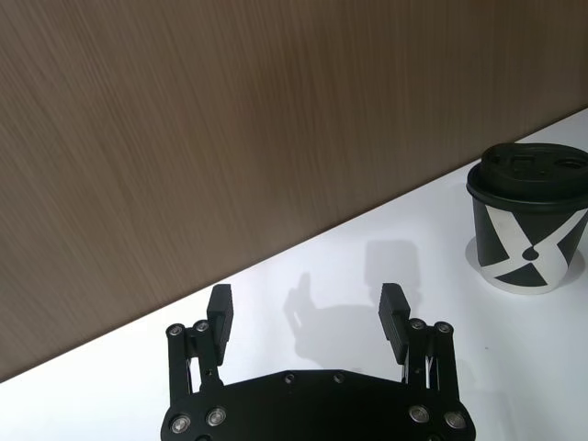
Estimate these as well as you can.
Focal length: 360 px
Between the surface at column 527, row 361 and the surface at column 58, row 166, the object deeper in the scene is the surface at column 58, row 166.
Between the surface at column 563, row 345 and the surface at column 118, row 141, the object deeper in the scene is the surface at column 118, row 141.
Between the surface at column 263, row 392 and the surface at column 201, row 265, the object deeper in the scene is the surface at column 201, row 265.
Seen from the camera, the surface at column 184, row 193 lies at a depth of 35.0 cm.
The estimated distance from the surface at column 184, row 193 to the surface at column 527, row 361 is 30.7 cm.
The actual distance between the surface at column 263, row 392 and the surface at column 118, row 141 is close to 26.7 cm.
